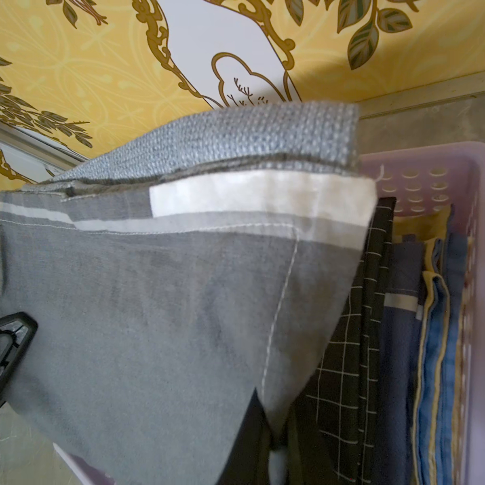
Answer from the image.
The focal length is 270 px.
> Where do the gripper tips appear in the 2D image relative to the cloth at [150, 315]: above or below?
Below
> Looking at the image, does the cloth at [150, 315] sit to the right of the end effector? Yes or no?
No
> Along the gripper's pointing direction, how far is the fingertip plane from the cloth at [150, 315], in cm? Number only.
3.9
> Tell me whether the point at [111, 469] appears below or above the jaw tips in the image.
Below
